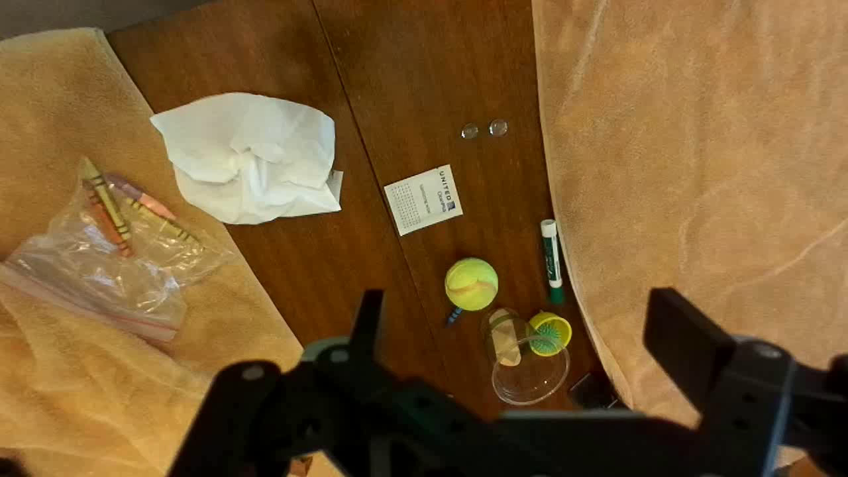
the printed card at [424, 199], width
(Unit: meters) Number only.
0.081
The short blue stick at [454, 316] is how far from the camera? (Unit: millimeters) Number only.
634
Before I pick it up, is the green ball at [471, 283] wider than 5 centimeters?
Yes.
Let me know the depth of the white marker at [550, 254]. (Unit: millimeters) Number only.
616
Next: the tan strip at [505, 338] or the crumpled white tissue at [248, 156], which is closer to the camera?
crumpled white tissue
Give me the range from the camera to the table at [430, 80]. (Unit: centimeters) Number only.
51.8
